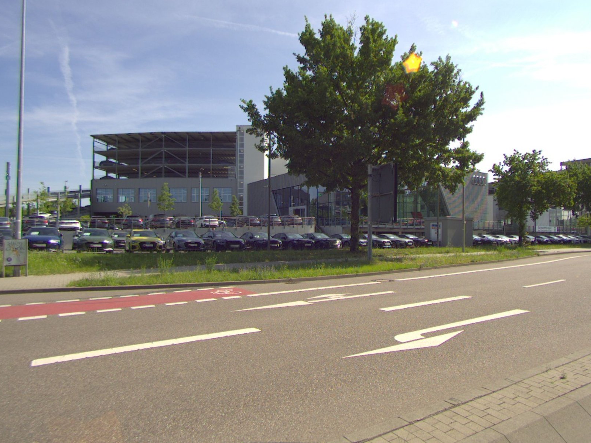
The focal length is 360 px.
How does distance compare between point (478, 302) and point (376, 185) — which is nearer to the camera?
point (478, 302)

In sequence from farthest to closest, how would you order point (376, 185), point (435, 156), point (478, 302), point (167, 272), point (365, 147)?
point (435, 156) > point (365, 147) > point (376, 185) > point (167, 272) > point (478, 302)

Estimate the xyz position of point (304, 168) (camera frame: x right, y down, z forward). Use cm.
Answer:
(59, -324, 2318)

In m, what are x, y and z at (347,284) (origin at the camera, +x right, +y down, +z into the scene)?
(1.54, 1.81, 10.90)

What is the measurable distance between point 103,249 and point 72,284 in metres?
7.65

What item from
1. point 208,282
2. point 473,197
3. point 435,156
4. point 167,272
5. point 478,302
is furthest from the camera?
point 473,197

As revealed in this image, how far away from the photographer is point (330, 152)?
19.2 metres

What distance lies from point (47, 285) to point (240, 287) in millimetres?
5624

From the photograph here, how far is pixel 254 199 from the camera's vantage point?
245 ft

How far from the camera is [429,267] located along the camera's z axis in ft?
54.6

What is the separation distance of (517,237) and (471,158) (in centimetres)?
1680

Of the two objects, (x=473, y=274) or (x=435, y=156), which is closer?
(x=473, y=274)

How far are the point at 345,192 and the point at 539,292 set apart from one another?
16015 mm

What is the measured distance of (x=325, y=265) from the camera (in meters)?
14.8

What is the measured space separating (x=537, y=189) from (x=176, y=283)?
32862 mm

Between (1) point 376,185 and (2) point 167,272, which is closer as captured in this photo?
(2) point 167,272

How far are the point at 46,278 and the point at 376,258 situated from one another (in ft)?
45.4

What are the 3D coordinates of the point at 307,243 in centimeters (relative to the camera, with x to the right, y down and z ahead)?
(84, 153, 2581)

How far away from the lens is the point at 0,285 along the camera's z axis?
10.2m

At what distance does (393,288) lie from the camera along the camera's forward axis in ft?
32.7

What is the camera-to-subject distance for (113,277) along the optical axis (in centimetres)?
1141

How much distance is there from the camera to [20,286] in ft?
33.4

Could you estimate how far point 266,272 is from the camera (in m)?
12.4
